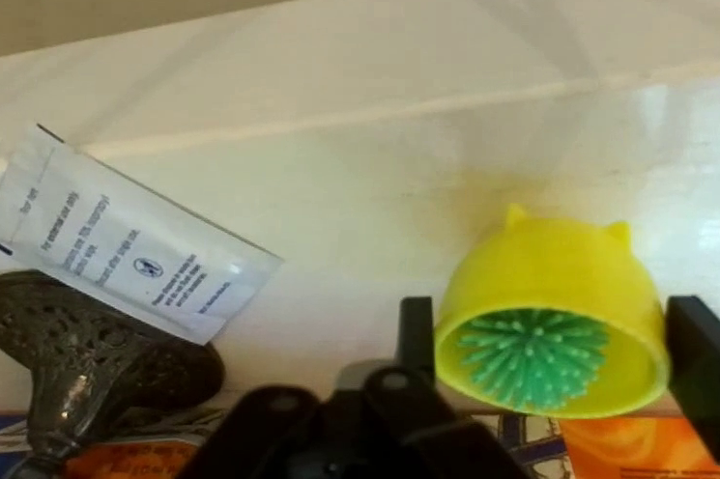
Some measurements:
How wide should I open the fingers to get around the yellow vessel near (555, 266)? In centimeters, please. For the yellow vessel near (555, 266), the width is 4.7 cm.
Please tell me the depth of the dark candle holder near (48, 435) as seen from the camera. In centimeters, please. Looking through the camera, the dark candle holder near (48, 435) is about 23.8 cm away.
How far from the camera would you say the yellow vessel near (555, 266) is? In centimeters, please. The yellow vessel near (555, 266) sits 14.9 cm from the camera.
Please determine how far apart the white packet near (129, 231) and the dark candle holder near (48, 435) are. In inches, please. Going straight from the white packet near (129, 231) to the dark candle holder near (48, 435) covers 3.3 in.
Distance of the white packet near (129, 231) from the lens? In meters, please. From where the picture was taken, the white packet near (129, 231) is about 0.209 m away.
